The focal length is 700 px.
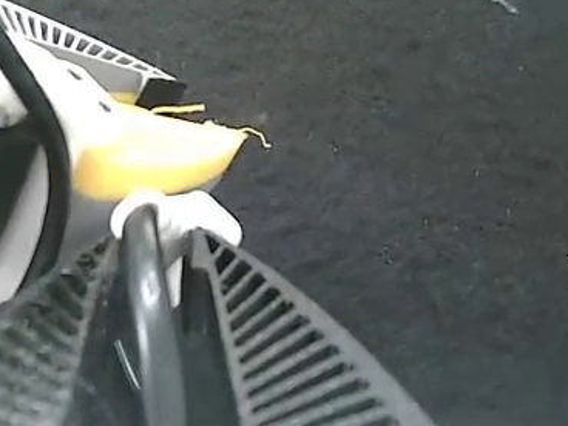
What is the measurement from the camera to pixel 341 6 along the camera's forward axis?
304 millimetres

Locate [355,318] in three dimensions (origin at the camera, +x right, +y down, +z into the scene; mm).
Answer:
(22, 33, 228)

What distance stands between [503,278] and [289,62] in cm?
11.5

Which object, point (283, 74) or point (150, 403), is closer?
point (150, 403)

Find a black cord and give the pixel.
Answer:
(152, 383)

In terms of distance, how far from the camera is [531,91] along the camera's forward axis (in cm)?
28.9

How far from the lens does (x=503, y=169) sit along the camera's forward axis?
26.6cm

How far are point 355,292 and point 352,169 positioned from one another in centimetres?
4.9

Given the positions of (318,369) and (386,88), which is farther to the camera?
(386,88)

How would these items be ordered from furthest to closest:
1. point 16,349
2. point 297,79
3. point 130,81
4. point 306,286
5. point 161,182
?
1. point 297,79
2. point 306,286
3. point 130,81
4. point 161,182
5. point 16,349

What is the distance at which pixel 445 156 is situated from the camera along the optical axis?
0.874 ft

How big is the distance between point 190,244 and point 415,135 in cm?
16.6

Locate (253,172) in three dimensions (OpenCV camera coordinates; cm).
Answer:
(-1.1, -1.5, 25.3)

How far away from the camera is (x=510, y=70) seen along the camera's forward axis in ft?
0.964

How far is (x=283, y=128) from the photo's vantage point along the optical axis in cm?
26.5

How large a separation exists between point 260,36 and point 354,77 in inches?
1.70

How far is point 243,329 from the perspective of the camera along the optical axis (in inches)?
4.05

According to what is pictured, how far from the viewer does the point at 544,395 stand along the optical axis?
0.222 m
